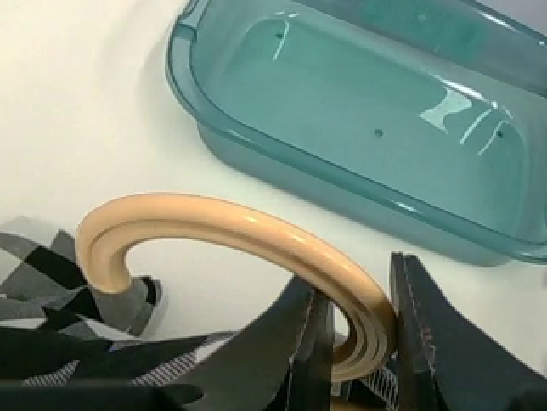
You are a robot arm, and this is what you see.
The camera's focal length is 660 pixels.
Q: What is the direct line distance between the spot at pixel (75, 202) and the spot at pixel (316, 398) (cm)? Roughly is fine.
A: 44
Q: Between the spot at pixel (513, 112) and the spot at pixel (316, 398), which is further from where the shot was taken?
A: spot at pixel (513, 112)
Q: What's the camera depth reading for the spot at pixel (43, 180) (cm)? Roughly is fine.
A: 51
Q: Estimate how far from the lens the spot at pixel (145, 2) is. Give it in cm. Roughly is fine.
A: 62
